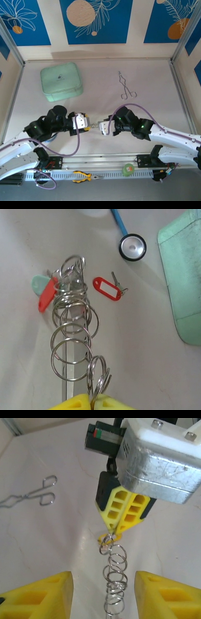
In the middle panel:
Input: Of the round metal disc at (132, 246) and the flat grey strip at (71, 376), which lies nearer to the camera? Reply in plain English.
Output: In the comparison between the round metal disc at (132, 246) and the flat grey strip at (71, 376), the closer to the camera is the flat grey strip.
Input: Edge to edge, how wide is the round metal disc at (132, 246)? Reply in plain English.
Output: The span of the round metal disc at (132, 246) from edge to edge is 45 mm.
